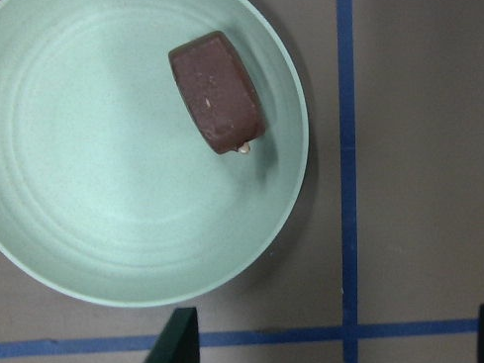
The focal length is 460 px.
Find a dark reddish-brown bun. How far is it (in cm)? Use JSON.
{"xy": [218, 93], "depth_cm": 23.9}
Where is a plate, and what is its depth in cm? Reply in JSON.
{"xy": [79, 201], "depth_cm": 28.0}
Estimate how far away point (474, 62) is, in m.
0.292
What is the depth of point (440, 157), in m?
0.296
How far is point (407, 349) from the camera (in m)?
0.307
